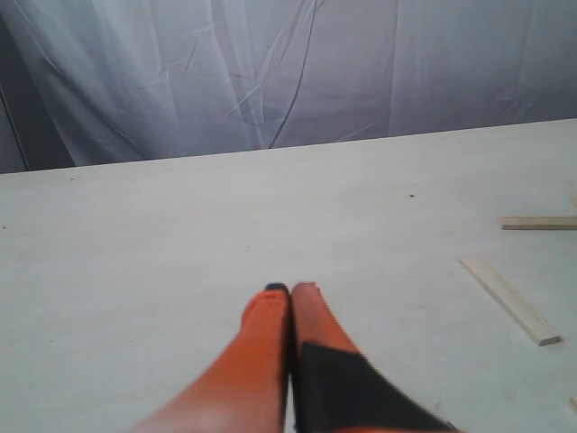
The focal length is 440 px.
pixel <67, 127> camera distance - 92.0 centimetres
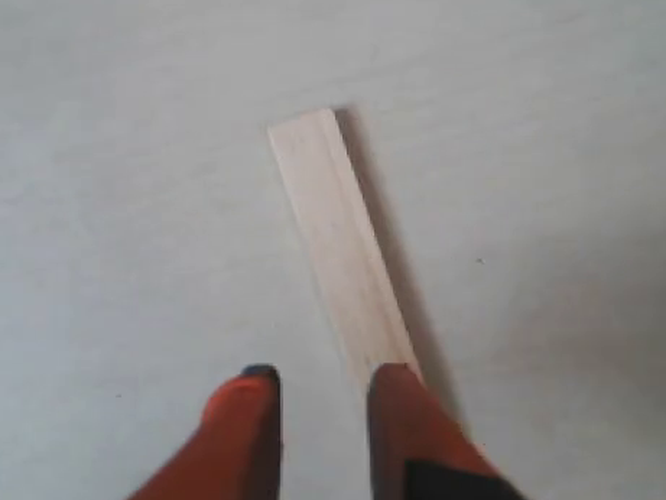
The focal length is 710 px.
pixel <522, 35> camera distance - 18.5 centimetres
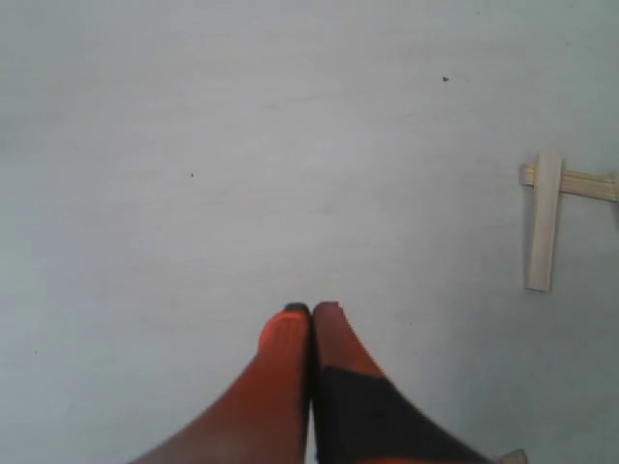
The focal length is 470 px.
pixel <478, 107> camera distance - 40.5 centimetres
